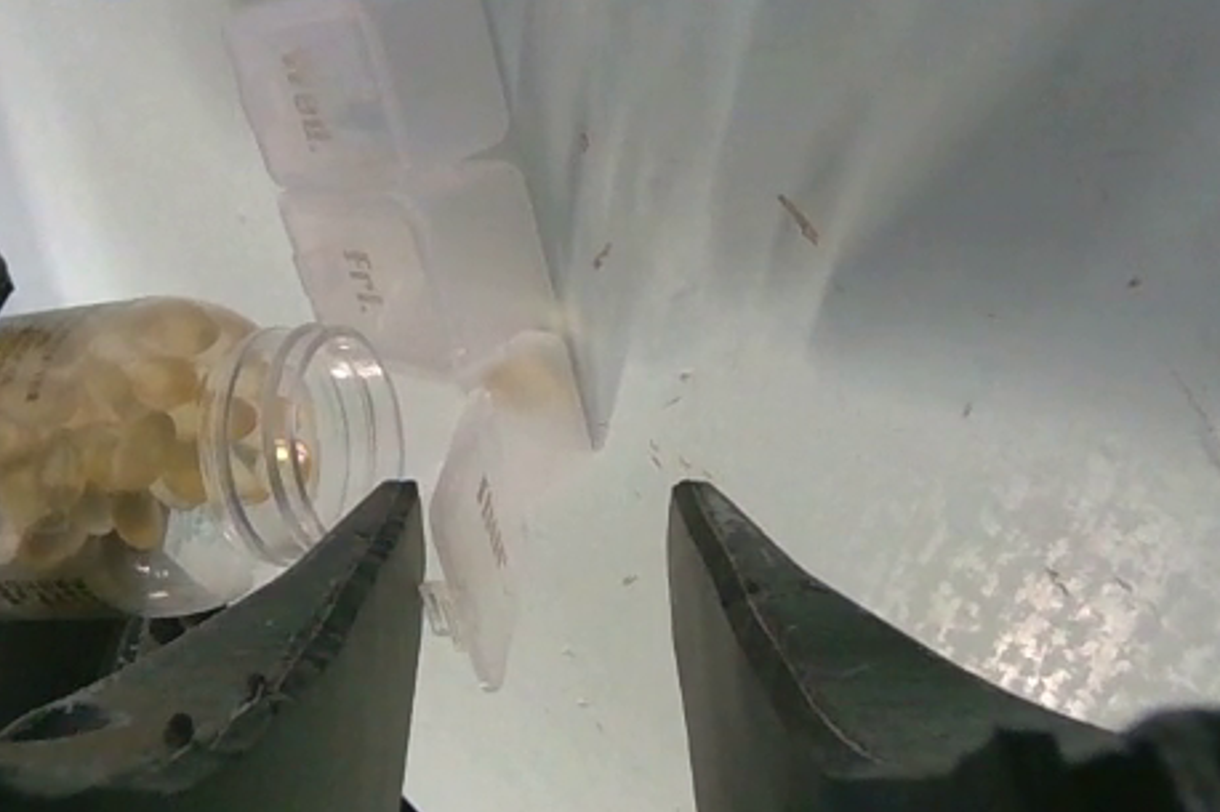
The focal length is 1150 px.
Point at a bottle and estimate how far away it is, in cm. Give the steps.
Position in the image: (169, 437)
Endpoints: (119, 305), (125, 614)
Span in the image = sqrt((125 - 119)**2 + (614 - 305)**2) = 309 px
Real span ~ 4.8 cm
Distance from the camera = focal length * real span / span in the image = 1150 * 4.8 / 309 = 17.9 cm
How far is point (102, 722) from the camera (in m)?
0.072
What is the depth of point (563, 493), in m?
0.205
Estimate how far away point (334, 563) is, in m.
0.109
